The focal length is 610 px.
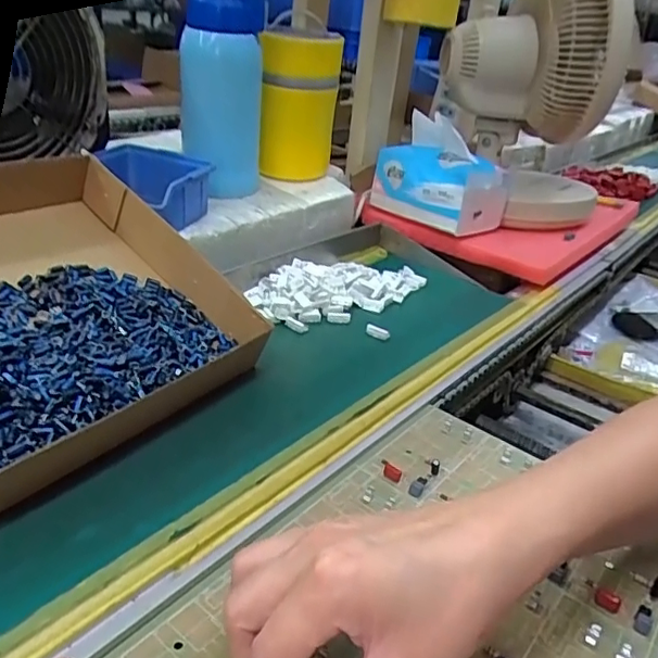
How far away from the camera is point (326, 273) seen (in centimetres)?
56.6

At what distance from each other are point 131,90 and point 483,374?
1.82 meters

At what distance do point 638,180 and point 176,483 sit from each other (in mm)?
952

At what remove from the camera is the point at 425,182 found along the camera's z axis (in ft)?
2.19

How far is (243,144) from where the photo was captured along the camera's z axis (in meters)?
0.62

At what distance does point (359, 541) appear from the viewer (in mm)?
232

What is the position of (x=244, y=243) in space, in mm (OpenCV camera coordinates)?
(-81, -82, 586)

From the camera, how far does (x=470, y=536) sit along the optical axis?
0.767 feet

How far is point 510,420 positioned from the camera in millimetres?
636

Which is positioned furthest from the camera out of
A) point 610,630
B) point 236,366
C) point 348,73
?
point 348,73

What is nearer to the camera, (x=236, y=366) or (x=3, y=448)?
(x=3, y=448)

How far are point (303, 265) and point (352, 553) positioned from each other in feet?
1.24

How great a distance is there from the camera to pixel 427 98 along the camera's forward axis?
3.199 feet

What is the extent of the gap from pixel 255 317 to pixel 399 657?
0.876 ft

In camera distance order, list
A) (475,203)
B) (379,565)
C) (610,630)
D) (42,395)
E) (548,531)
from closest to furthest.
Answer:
(379,565), (548,531), (610,630), (42,395), (475,203)

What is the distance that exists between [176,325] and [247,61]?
0.28 meters

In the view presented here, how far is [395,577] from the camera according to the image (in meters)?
0.22

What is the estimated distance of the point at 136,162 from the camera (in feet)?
1.91

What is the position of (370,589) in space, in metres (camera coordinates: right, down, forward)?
(0.015, 0.092, 0.216)

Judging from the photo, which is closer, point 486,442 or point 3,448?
point 3,448

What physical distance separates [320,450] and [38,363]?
7.02 inches

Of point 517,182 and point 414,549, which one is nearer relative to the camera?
point 414,549

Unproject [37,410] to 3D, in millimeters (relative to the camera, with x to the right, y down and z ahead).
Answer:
(-158, 44, 330)
